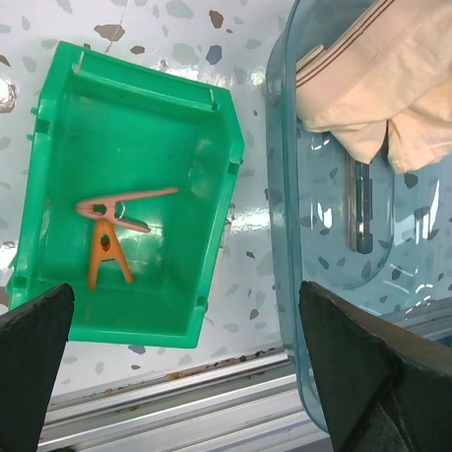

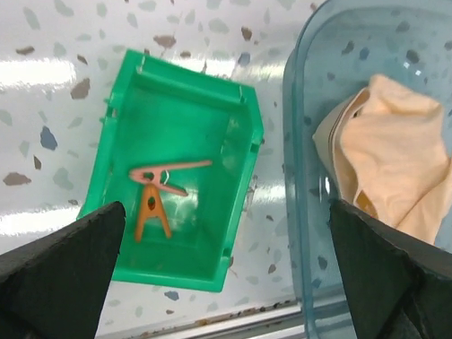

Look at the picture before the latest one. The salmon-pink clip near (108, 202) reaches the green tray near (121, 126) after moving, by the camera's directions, 0.008 m to the right, 0.058 m up and 0.006 m forward.
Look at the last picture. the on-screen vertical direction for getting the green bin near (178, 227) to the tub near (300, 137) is up
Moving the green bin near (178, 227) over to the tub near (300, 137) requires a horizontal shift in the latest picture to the right.
